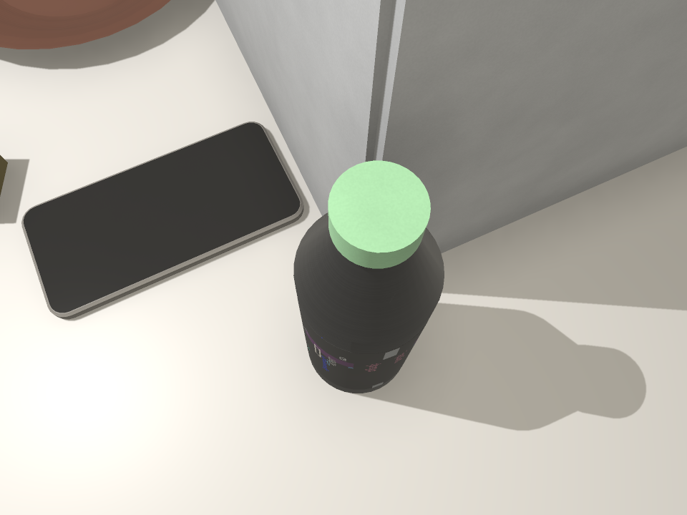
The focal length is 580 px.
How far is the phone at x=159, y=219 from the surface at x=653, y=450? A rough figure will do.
31 centimeters
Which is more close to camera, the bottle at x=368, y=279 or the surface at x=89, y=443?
the bottle at x=368, y=279
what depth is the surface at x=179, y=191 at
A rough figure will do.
36 centimeters
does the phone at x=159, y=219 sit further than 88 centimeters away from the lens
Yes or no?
no
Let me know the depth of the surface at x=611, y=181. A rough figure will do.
38 centimeters
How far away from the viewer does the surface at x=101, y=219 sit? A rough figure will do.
35 centimeters
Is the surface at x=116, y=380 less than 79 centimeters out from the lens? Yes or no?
yes
